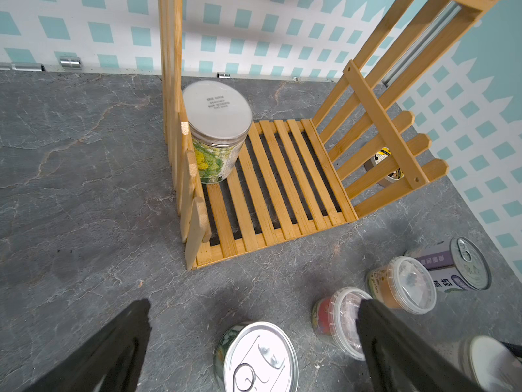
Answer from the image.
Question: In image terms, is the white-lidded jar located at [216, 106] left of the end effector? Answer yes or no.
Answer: Yes

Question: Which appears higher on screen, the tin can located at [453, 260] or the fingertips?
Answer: The tin can located at [453, 260]

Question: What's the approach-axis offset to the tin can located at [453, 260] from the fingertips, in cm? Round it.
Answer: 18 cm

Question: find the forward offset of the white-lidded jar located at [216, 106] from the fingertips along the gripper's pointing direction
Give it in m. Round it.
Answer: 0.21 m

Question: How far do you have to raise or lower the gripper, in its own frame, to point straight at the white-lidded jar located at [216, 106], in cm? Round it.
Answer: Up: 5 cm

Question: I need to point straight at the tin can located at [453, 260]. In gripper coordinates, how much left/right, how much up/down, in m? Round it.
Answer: Right: 0.30 m and down: 0.14 m

